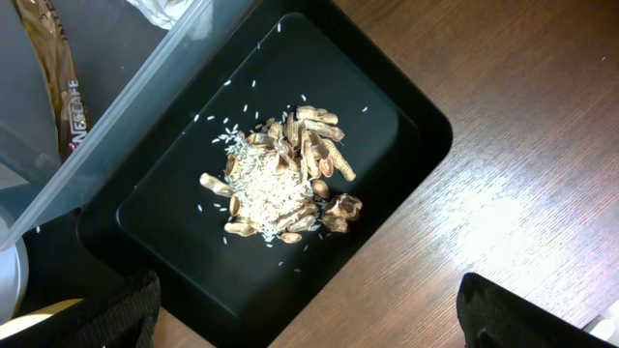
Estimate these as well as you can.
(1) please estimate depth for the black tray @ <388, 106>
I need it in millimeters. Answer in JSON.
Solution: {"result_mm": 285}
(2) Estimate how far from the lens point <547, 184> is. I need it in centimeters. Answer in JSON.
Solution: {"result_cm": 30.8}
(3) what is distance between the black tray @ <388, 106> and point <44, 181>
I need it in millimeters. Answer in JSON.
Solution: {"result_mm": 304}
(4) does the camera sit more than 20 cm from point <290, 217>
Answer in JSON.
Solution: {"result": true}
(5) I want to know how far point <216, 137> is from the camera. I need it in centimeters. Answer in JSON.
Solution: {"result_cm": 27.9}
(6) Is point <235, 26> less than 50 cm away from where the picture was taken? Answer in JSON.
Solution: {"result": true}
